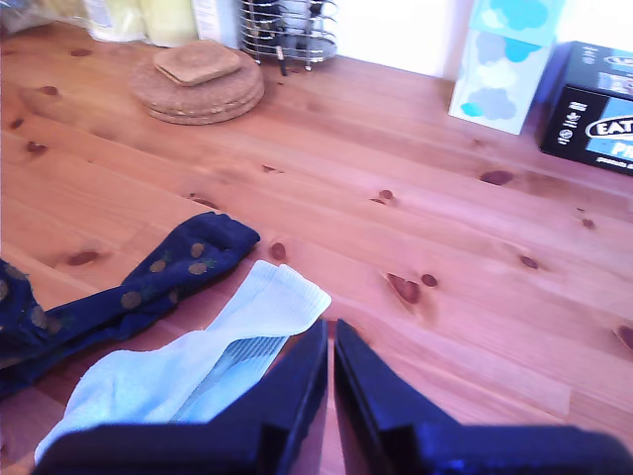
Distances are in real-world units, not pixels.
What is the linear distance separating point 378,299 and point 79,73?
1.986 ft

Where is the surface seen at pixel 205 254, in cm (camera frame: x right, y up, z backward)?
(-11.1, -1.4, -41.9)

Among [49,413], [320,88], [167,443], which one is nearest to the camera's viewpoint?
[167,443]

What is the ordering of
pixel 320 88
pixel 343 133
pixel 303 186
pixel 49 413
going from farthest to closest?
1. pixel 320 88
2. pixel 343 133
3. pixel 303 186
4. pixel 49 413

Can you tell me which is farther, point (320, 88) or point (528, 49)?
point (320, 88)

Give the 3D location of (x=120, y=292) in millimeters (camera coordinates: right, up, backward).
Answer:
(-166, -43, -368)

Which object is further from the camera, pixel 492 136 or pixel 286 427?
pixel 492 136

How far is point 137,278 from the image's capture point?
385 millimetres

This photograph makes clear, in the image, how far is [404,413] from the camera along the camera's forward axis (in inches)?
3.19

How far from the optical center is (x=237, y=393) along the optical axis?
339mm

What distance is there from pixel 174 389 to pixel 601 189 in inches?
20.06

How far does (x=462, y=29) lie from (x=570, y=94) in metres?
0.212

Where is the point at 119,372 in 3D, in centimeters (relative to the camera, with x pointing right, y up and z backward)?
(-12.8, -8.3, -28.1)

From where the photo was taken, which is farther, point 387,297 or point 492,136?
point 492,136

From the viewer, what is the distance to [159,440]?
0.180 feet

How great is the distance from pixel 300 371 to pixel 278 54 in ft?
2.244

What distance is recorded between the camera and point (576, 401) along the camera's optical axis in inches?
13.64

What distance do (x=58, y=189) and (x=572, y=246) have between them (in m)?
0.559

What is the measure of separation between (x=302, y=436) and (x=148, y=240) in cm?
41.2

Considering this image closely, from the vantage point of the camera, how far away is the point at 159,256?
0.432 metres

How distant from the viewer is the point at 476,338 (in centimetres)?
38.4

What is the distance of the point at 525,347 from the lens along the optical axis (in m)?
0.378

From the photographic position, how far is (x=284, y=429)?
72mm
